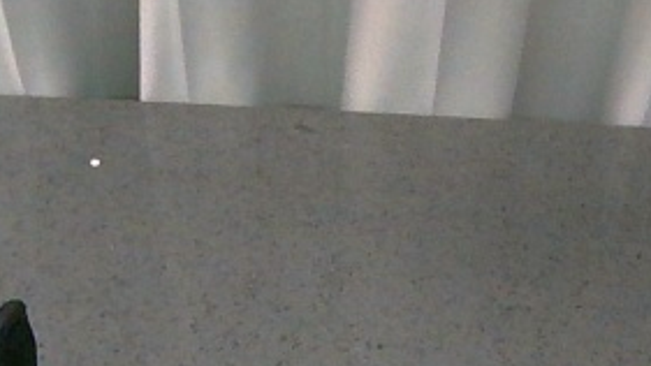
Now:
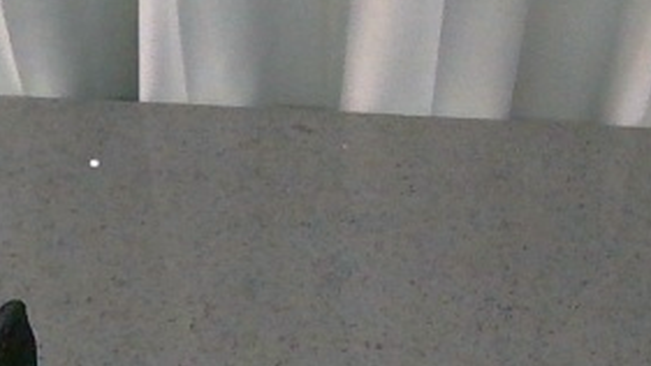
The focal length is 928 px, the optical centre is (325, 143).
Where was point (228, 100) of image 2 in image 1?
[229, 99]
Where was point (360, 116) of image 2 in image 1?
[361, 116]
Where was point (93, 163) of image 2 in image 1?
[94, 162]
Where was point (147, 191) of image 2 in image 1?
[147, 190]
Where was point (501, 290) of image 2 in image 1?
[502, 290]
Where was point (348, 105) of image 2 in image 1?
[350, 104]
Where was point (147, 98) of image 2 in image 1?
[148, 97]
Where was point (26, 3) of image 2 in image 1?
[27, 2]
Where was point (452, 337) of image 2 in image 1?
[454, 337]
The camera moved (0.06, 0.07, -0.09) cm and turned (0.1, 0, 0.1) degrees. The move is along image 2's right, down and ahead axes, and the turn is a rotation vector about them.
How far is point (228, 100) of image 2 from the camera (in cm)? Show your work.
Same point in image 1: (229, 99)
Lens distortion: small
Without the rotation = (229, 99) rotated by (-0.1, 0, -0.1) degrees = (229, 101)
Disparity in x = 229 - 228 = 1 px, too small to triangulate
Estimated depth ≈ 69.2 cm
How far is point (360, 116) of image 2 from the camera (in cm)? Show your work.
Same point in image 1: (361, 116)
Lens distortion: small
Without the rotation = (361, 116) rotated by (-0.1, 0, -0.1) degrees = (361, 118)
Disparity in y = 118 - 116 = 2 px, too small to triangulate
Estimated depth ≈ 68.0 cm
